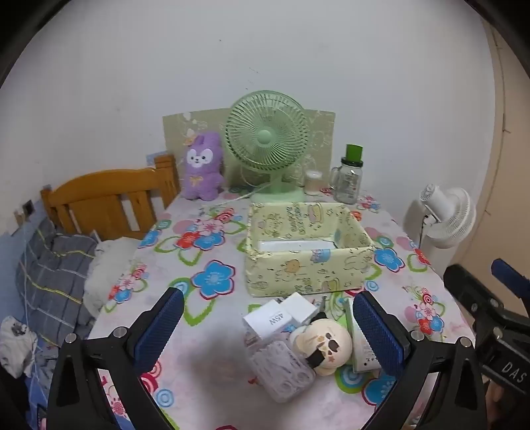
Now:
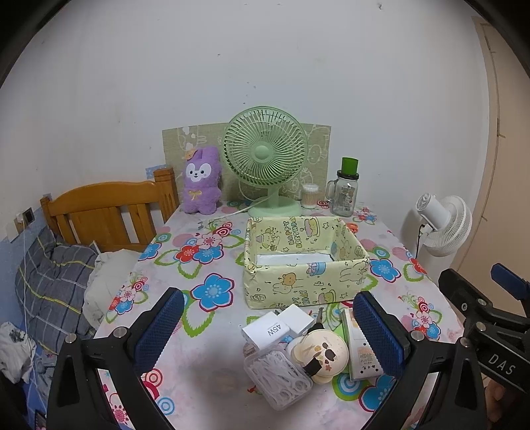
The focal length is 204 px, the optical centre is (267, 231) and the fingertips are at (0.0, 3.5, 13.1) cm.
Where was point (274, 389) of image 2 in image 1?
[275, 381]
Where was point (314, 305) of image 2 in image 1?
[317, 293]
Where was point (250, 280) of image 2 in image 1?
[252, 267]
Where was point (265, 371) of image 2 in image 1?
[267, 362]
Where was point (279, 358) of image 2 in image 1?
[281, 348]
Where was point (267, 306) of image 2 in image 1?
[269, 294]
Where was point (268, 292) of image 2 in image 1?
[270, 279]
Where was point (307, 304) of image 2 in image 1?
[310, 293]
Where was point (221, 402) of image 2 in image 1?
[221, 393]
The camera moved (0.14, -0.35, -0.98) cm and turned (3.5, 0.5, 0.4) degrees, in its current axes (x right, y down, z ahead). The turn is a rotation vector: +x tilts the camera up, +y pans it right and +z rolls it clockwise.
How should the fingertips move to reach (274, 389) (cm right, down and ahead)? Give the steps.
Same point in image 1: (275, 381)
Lens distortion: too large to triangulate
Depth ≈ 19.6 cm
Right of the camera ≈ 0.9 cm
Down from the camera ≈ 19.6 cm
From the fingertips = (right, down, depth) − fingertips = (0.9, 19.6, 19.6) − (0.0, 3.5, 13.1) = (0.9, 16.1, 6.5) cm
Between the fingers? no
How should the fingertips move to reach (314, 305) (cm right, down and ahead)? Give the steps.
Same point in image 1: (317, 293)
Lens distortion: small
Corrected for the turn = (317, 293) rotated by (-3.5, -0.5, -0.4) degrees = (317, 306)
Disparity in x = 317 − 314 = 3 px, too small to triangulate
Depth ≈ 33.8 cm
Right of the camera ≈ 8.4 cm
Down from the camera ≈ 13.1 cm
From the fingertips = (right, down, depth) − fingertips = (8.4, 13.1, 33.8) − (0.0, 3.5, 13.1) = (8.4, 9.6, 20.7) cm
Between the fingers? no
